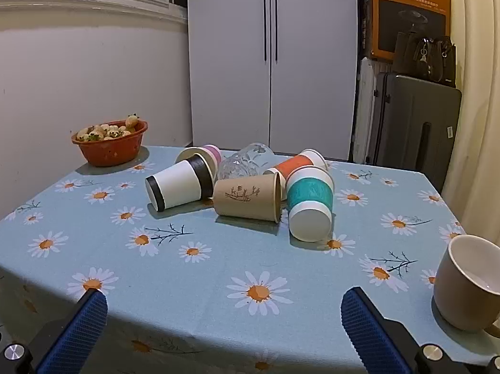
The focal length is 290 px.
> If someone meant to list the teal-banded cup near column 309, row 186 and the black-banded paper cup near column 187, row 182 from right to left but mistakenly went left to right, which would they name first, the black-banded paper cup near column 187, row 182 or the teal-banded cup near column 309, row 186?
the black-banded paper cup
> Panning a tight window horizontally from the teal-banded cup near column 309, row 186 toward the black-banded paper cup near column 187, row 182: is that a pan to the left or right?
left
